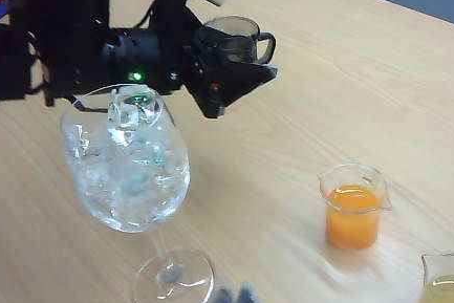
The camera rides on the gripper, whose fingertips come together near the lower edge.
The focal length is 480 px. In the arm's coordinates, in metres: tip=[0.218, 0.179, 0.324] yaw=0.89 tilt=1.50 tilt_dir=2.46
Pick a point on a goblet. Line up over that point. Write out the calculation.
Goblet: pixel (133, 167)
Spot straight below the gripper: below the picture
Offset right in the picture ~ -0.092 m
Offset up in the picture ~ 0.171 m
Picture right, in the arm's axes = (cos(yaw), sin(yaw)) = (cos(0.89), sin(0.89)) = (0.629, 0.777)
Picture up, in the arm's axes = (-sin(yaw), cos(yaw)) = (-0.777, 0.629)
Move = offset right * picture right + offset up * picture up = -0.092 * (0.629, 0.777) + 0.171 * (-0.777, 0.629) = (-0.191, 0.036) m
Goal = tip + move = (0.218, 0.179) + (-0.191, 0.036) = (0.027, 0.215) m
Distance to move = sqrt((-0.191)**2 + 0.036**2) = 0.194 m
Already lined up (within 0.02 m)? 0.194 >= 0.02, so no
